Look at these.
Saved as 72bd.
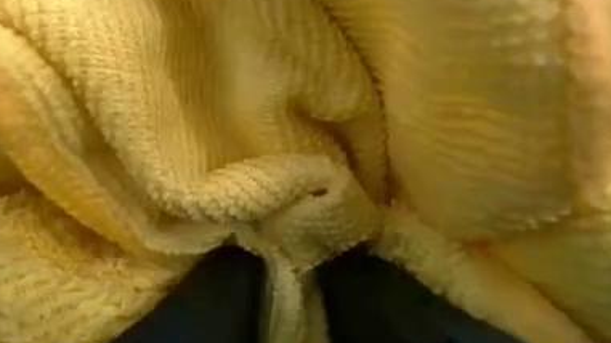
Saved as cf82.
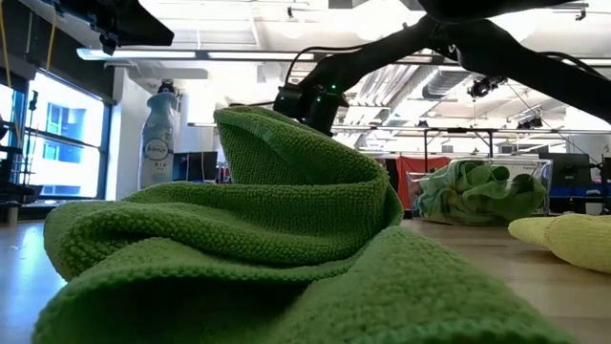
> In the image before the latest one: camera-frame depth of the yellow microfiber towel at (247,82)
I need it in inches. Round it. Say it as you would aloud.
three inches
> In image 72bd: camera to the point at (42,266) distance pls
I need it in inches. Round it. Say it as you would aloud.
three inches
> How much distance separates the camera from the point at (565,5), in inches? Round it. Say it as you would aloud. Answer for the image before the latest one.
three inches
